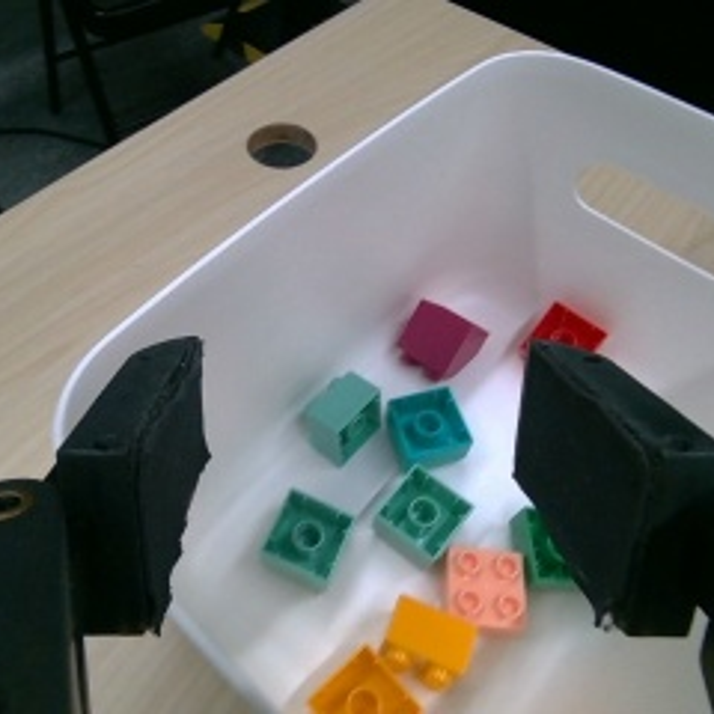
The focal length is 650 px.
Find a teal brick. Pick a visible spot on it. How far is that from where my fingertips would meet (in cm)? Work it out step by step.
Where the fingertips would meet: at (364, 400), depth: about 11.4 cm
Teal brick: at (426, 513), depth: about 28.5 cm
Forward = object depth - fingertip depth = 28.5 - 11.4 = 17.1 cm
Right of the fingertips: about 4.2 cm
Down from the fingertips: about 6.1 cm
Straight-line distance = sqrt(forward^2 + right^2 + down^2) = sqrt(17.1^2 + 4.2^2 + 6.1^2) = 18.6 cm
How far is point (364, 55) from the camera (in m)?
0.523
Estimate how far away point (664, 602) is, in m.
0.071
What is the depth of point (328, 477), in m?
0.309
